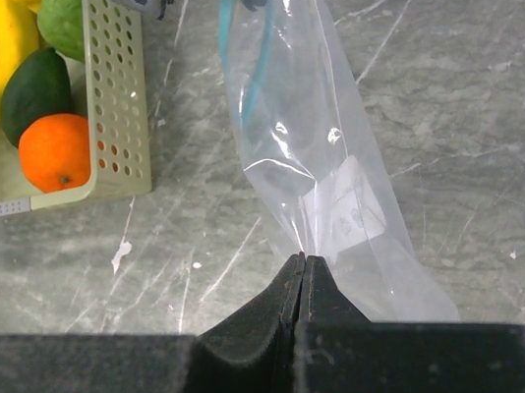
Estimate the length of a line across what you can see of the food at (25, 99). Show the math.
Real span: about 6.8 cm
Endpoints: (1, 114), (67, 73)
Apparent span = sqrt((67 - 1)^2 + (114 - 73)^2) = 78 px
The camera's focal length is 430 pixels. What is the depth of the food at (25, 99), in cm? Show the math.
Depth = focal length * real span / apparent span = 430 * 6.8 / 78 = 37.5 cm
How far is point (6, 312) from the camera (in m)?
0.439
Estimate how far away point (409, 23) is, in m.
0.357
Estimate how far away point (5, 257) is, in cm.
44.5
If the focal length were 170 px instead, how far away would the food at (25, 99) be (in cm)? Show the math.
Depth = focal length * real span / apparent span = 170 * 6.8 / 78 = 14.8 cm
